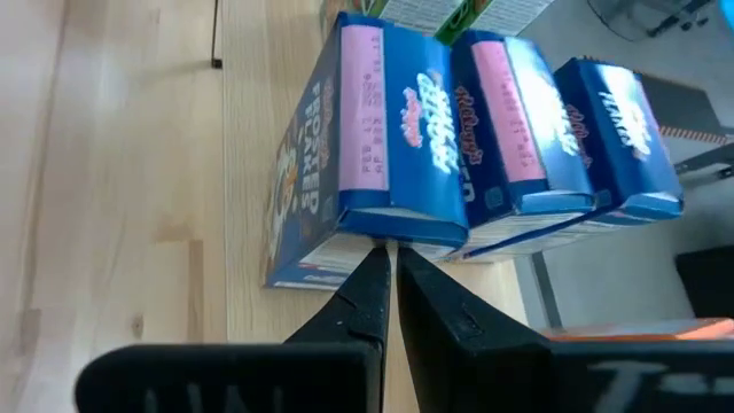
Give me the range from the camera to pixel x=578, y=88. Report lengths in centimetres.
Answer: 16.4 centimetres from the camera.
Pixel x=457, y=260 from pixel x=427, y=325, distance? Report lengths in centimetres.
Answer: My estimate is 17.5 centimetres.
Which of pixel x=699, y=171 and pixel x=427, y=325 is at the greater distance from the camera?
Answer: That's pixel x=699, y=171.
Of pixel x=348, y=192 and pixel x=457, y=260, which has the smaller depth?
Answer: Pixel x=348, y=192 sits closer.
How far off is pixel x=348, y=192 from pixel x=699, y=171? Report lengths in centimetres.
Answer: 317.5 centimetres
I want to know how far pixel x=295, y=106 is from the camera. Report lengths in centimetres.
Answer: Pixel x=295, y=106 sits about 23.8 centimetres away.
